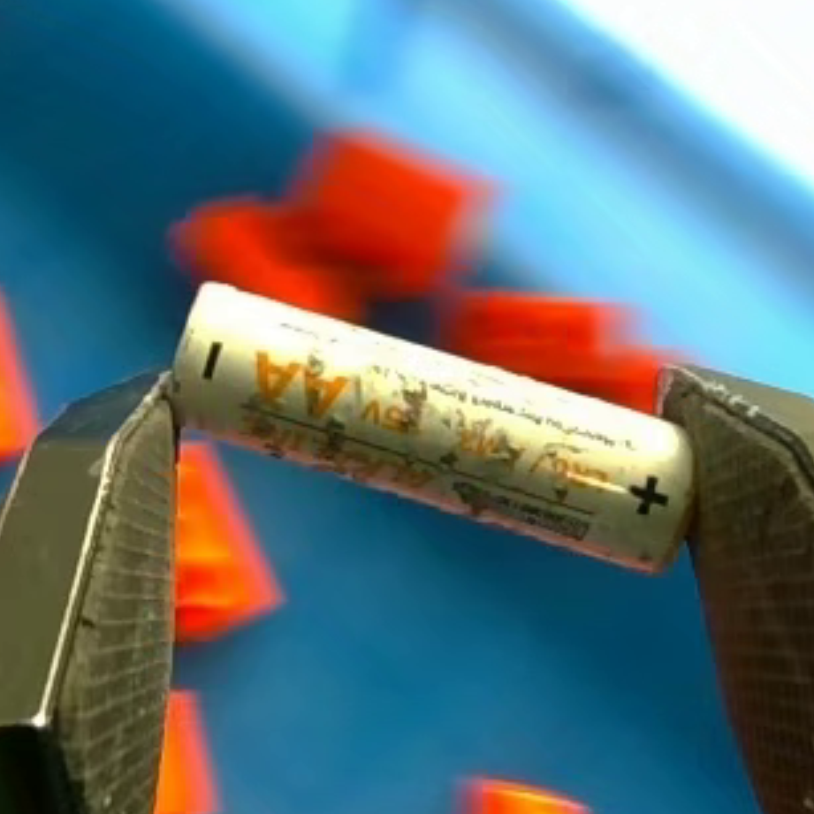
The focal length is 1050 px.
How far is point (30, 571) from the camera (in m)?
0.068
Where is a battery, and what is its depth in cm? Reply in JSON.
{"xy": [393, 414], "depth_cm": 9.5}
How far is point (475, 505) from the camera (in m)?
0.096
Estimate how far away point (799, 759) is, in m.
0.071
